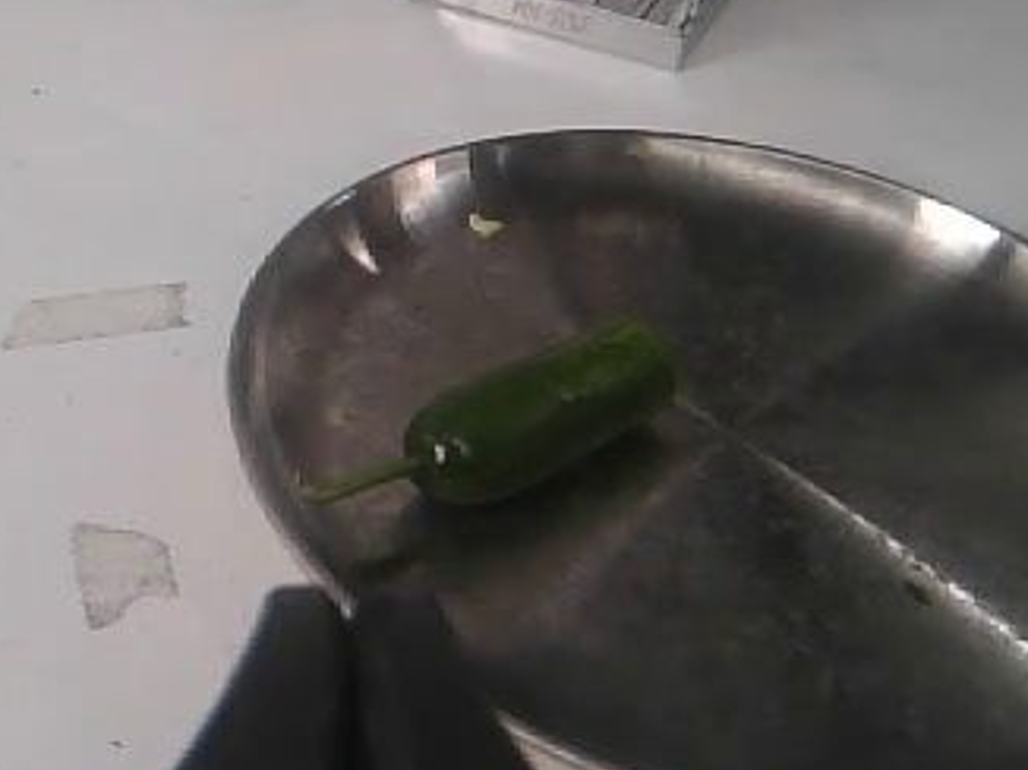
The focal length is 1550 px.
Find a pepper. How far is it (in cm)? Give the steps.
Location: (534, 418)
Endpoints: (469, 384), (516, 490)
Size in pixels = √((516 - 469)² + (490 - 384)²) = 116 px
True size ≈ 2.7 cm
Depth = focal length · true size / size in pixels = 1550 · 2.7 / 116 = 36.1 cm
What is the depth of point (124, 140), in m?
0.50
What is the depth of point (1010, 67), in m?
0.60
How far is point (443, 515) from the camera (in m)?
0.36
